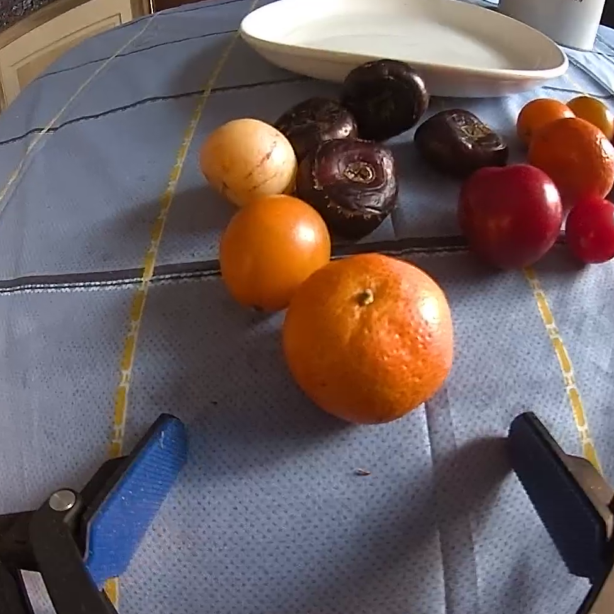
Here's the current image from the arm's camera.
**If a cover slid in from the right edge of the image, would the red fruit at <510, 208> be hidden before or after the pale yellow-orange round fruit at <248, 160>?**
Before

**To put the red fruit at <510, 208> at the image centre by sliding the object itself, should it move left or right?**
Left

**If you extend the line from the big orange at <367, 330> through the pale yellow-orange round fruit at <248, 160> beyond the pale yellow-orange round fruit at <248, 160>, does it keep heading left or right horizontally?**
Left

